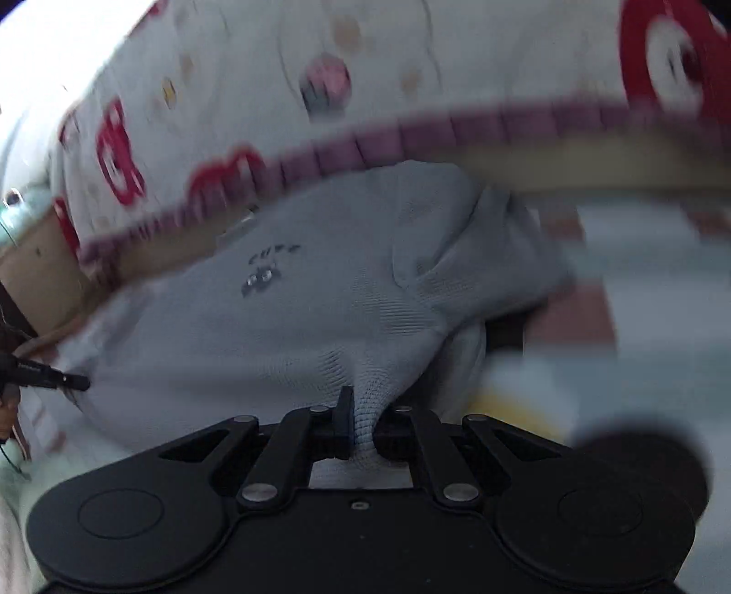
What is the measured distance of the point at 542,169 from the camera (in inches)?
13.23

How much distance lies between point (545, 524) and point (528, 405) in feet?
0.53

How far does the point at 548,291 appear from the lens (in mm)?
227

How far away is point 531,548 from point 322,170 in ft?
1.55

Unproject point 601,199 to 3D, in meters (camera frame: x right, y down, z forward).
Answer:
(0.286, -0.139, 0.314)

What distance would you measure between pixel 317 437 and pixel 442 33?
0.40 meters

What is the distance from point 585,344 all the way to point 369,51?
1.230 feet

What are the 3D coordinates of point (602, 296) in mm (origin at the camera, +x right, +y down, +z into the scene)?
(192, -16, 222)

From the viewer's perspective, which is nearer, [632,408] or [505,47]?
[632,408]

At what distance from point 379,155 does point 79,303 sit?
1.07 meters

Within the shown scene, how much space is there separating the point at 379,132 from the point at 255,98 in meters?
0.19

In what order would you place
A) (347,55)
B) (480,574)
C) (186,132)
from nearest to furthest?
(480,574), (347,55), (186,132)

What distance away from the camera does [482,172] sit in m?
0.37

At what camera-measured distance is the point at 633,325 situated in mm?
190

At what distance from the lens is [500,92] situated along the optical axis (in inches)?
11.48

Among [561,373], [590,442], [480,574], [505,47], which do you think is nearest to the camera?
[480,574]

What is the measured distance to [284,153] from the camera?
17.25 inches

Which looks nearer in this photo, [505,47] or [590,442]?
[590,442]

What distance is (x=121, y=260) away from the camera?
2.575ft

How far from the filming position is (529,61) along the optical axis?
0.25 metres

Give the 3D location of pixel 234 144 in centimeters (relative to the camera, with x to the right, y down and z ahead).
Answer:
(-19.1, -26.4, 45.0)

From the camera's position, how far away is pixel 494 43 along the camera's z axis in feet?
0.84

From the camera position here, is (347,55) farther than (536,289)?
Yes
